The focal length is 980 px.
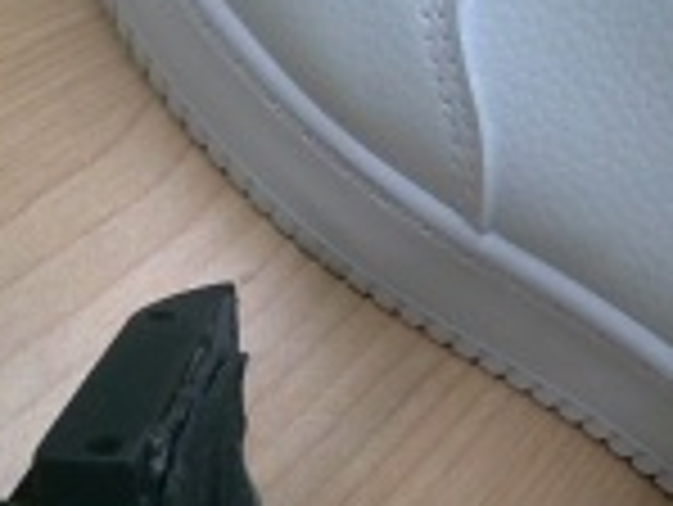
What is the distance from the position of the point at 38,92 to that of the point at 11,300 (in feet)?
0.124

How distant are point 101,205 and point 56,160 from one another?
0.035 ft

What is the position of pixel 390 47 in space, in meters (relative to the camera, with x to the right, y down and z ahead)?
(0.008, -0.027, 0.135)

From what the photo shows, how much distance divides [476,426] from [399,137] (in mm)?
51

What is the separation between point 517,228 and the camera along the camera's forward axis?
0.136 meters

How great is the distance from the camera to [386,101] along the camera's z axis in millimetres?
138

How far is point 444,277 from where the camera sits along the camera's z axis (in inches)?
5.88

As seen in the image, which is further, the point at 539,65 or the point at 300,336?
the point at 300,336

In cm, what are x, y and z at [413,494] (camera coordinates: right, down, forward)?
(1.2, 3.8, 15.1)

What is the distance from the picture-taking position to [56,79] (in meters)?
0.171

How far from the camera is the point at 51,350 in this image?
0.494ft

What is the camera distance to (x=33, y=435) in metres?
0.144

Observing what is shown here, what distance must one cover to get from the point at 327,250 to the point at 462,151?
0.119 feet

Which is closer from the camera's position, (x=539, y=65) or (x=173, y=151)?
(x=539, y=65)

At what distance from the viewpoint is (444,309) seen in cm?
15.5

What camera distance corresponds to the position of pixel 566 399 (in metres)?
0.156

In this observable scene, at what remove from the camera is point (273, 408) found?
153 mm

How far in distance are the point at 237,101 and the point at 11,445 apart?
0.203ft

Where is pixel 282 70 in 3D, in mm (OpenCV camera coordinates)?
(-8, -26, 147)

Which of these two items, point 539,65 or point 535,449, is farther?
point 535,449

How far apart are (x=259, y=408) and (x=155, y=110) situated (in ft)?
0.183
